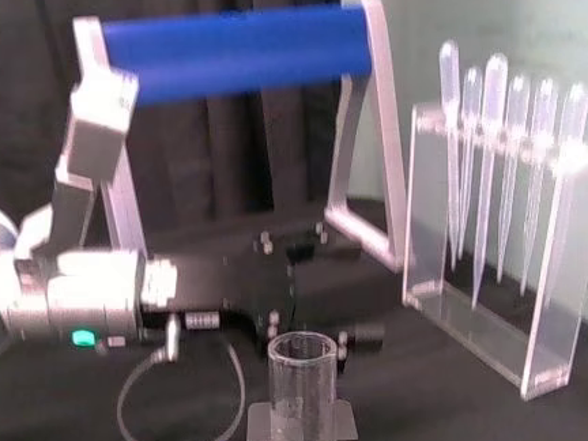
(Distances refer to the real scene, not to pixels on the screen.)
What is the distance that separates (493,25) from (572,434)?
2.364 ft

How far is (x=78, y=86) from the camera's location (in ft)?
3.454

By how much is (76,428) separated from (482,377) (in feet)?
1.041

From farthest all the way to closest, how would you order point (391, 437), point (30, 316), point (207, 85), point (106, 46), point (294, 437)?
point (207, 85) → point (106, 46) → point (391, 437) → point (30, 316) → point (294, 437)

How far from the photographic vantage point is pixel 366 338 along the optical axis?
0.319 m

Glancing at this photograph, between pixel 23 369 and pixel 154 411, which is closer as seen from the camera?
pixel 154 411

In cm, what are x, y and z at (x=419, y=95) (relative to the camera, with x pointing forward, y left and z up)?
(112.9, -26.0, 25.8)

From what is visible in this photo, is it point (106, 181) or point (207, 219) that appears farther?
point (207, 219)

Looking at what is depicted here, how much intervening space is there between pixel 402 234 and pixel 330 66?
0.196 meters

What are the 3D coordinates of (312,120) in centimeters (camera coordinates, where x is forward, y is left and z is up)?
(87.3, -2.9, 16.1)

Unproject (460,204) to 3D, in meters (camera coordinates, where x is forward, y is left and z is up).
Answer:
(0.492, -0.150, 0.014)

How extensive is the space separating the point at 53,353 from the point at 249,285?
0.254 m

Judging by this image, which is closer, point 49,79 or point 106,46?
point 106,46

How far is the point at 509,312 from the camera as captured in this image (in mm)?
506

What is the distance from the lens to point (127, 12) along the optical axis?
102.3 cm

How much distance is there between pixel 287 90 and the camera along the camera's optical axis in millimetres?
843

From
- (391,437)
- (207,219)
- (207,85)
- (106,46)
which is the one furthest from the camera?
(207,219)

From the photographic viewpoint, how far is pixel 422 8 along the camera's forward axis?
3.495 ft

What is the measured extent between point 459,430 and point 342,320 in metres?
0.159

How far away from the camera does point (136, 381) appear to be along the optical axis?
1.443 ft

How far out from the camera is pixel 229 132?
97.8 cm

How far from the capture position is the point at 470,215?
0.566 metres

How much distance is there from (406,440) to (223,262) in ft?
0.588
